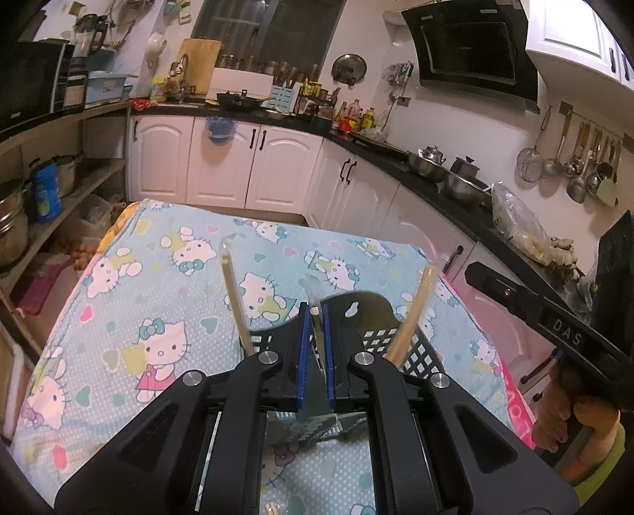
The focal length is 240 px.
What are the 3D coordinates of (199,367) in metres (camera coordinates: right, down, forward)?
(-0.136, 0.133, 0.239)

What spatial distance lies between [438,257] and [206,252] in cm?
62.2

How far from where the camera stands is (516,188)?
0.824m

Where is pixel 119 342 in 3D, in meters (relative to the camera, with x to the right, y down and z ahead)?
(-0.244, 0.112, 0.214)

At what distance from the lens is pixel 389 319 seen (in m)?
0.216

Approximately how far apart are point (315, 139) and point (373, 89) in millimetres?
932

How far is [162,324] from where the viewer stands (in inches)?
10.39

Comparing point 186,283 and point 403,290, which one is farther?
point 403,290

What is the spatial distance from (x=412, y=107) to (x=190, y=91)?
5.397ft

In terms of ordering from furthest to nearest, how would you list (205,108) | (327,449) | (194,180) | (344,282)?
(194,180) > (205,108) > (344,282) > (327,449)

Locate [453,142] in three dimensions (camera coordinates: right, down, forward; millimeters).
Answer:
(795, -644, 1154)

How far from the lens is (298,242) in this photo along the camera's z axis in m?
0.525

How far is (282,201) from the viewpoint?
5.438 feet

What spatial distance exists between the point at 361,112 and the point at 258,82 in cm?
88.8

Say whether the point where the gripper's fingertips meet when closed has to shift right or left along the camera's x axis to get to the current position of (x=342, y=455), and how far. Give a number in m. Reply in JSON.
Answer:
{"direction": "right", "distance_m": 0.028}

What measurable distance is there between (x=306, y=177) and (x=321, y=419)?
157.8 centimetres

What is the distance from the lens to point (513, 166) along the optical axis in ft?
2.700

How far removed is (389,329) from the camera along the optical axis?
8.80 inches

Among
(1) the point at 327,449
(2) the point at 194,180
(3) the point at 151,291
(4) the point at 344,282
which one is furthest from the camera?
(2) the point at 194,180

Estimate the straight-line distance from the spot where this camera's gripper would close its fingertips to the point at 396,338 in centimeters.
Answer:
13.3

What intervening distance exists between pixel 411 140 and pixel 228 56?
155.3 centimetres

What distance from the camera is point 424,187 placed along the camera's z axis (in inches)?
28.15

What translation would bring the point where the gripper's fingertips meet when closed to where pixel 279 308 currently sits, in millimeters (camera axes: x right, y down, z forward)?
(-55, 48, 227)

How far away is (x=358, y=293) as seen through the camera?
0.603 ft

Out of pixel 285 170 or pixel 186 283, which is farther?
pixel 285 170

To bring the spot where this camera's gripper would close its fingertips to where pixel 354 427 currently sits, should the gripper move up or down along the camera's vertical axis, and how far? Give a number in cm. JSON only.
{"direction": "down", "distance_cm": 14.1}
